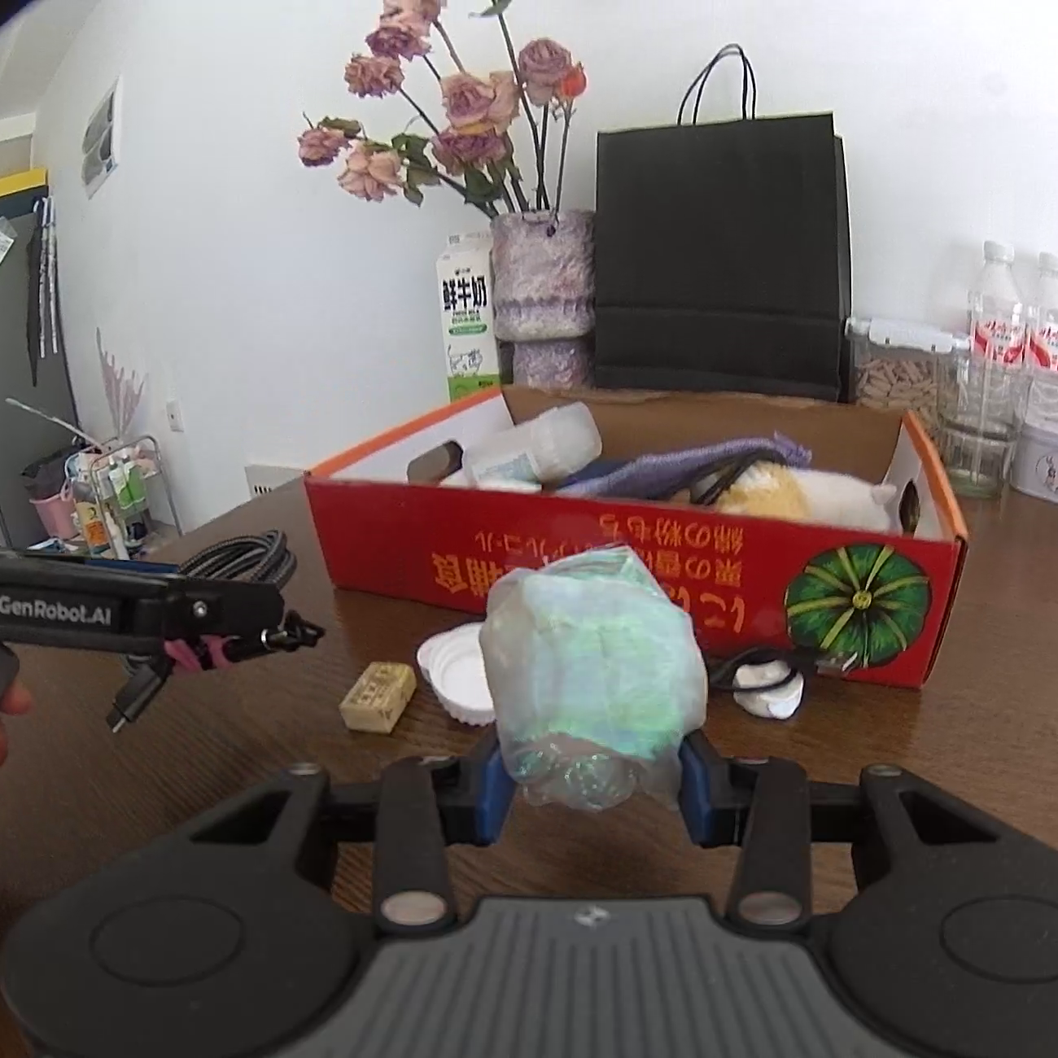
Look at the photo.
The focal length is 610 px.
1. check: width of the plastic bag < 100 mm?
Yes
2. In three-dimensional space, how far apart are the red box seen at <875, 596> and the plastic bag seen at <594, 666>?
Roughly 151 mm
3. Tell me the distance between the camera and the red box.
Roughly 220 mm
